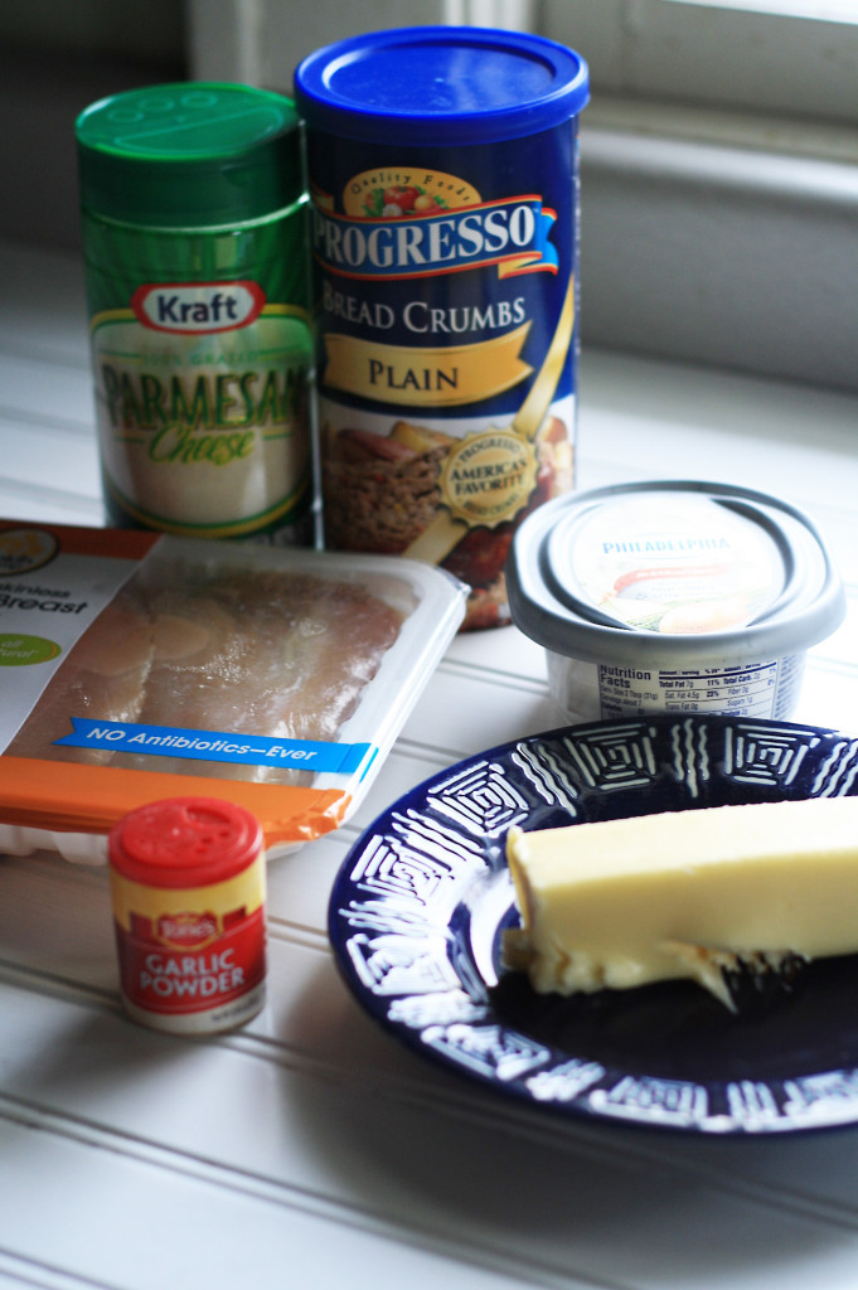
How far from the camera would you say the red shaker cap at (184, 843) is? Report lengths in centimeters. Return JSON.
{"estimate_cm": 59.0}

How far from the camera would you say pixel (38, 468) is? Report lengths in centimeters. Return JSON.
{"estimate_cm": 88.9}

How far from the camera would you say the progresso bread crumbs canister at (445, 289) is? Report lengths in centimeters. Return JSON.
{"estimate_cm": 72.2}

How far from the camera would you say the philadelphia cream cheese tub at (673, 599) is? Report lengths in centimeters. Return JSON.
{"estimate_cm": 69.7}

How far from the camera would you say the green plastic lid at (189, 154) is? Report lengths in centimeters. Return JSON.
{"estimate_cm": 72.0}

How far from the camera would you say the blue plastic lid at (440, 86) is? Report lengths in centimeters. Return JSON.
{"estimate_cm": 73.1}

